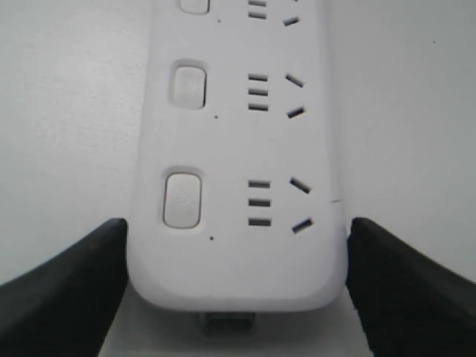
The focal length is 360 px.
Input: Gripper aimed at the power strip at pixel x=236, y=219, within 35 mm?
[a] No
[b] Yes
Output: b
